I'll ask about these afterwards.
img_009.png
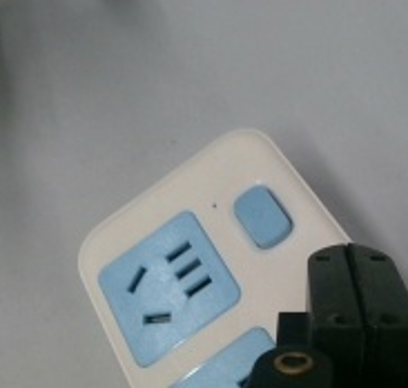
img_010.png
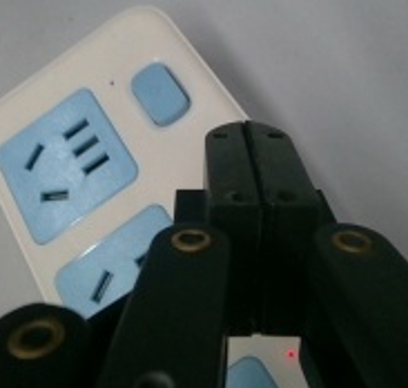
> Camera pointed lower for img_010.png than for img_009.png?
Yes.
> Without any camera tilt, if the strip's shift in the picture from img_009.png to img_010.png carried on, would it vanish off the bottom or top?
Top.
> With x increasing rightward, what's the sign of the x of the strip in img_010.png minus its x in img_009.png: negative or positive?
Negative.
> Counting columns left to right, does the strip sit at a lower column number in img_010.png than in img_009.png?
Yes.
